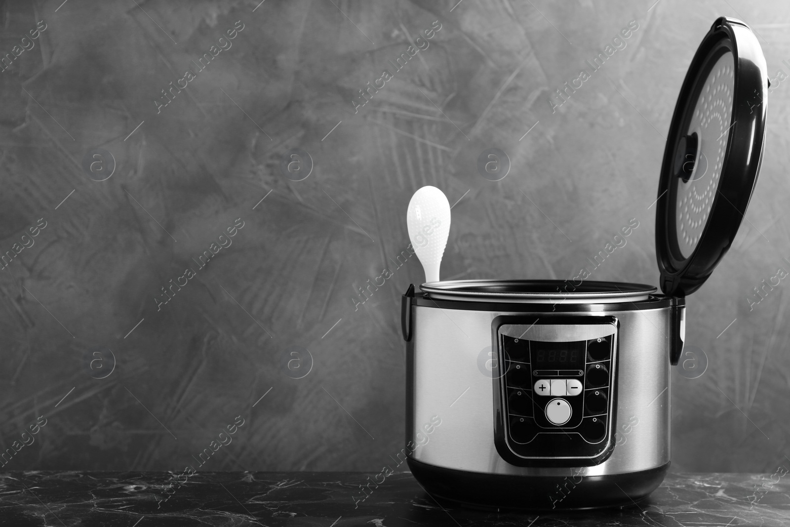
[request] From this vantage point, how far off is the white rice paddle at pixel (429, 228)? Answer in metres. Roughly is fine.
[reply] 1.24 metres
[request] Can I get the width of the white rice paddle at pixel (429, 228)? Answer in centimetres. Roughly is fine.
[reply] 5 centimetres
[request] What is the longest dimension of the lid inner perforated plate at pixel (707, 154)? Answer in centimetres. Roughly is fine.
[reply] 22 centimetres
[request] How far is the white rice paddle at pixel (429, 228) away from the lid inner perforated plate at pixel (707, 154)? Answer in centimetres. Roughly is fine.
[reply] 31 centimetres
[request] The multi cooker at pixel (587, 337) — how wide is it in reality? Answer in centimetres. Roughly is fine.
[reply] 26 centimetres
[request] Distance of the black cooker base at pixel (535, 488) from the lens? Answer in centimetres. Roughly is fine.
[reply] 105 centimetres
